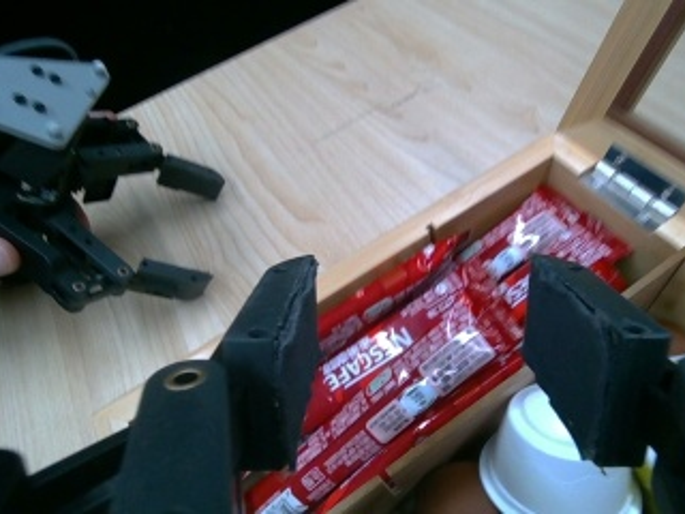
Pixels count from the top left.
Work out how far pixel (399, 300) is from the camera's viewpoint. Give it in centimeters.
Answer: Roughly 19.0 centimetres
Give the depth of pixel (3, 320) relative to the camera. Give it in centimeters.
Answer: Roughly 31.6 centimetres
Which object lies further away from the lens, pixel (540, 407) or pixel (58, 144)?
Answer: Pixel (58, 144)
Is the white cup seen at (553, 459) at a shallower depth than pixel (412, 491)?
Answer: Yes
distance camera pixel (461, 410)
Give it in centimeters.
Answer: Roughly 15.9 centimetres
What's the as-the-crow-flies distance from pixel (58, 144) to the white cup seen at (553, 459), in centimeters?
Answer: Roughly 23.7 centimetres
Estimate the distance that separates pixel (412, 491) and pixel (202, 397). Give it in centimeters.
Answer: Roughly 13.1 centimetres
